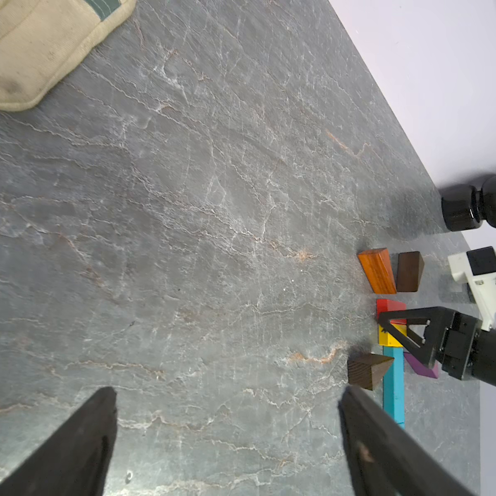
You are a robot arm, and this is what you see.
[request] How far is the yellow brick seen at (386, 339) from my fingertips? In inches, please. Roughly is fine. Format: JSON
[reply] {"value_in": 14}
